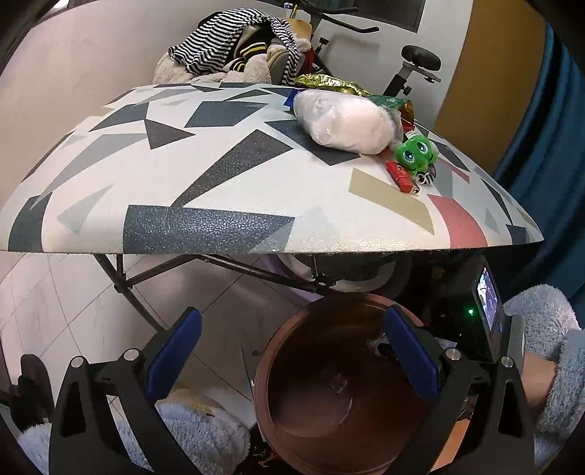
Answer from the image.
Say the depth of pixel (188, 155). Give it in cm. Answer in a sentence. -> The camera sees pixel (188, 155) at a depth of 18.3 cm.
what is distance of pixel (363, 354) to the camera
Give it in cm. Answer in a sentence. -> Pixel (363, 354) appears at a camera distance of 38.2 cm.
i need the depth for pixel (381, 83)
Give it in cm. Answer in a sentence. -> The z-distance from the camera to pixel (381, 83) is 102.3 cm.
How far back from the lens is pixel (402, 215), in cm? Answer in a sentence. -> Pixel (402, 215) sits 17.4 cm from the camera.
